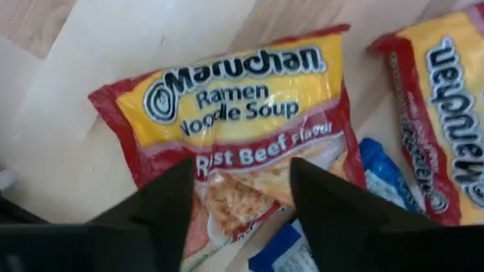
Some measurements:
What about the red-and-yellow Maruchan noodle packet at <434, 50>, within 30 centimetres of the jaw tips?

yes

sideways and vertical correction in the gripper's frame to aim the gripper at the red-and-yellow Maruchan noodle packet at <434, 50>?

right: 10.4 centimetres, up: 4.3 centimetres

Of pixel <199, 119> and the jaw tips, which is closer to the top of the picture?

pixel <199, 119>

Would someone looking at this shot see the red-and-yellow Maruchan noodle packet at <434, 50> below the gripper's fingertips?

no

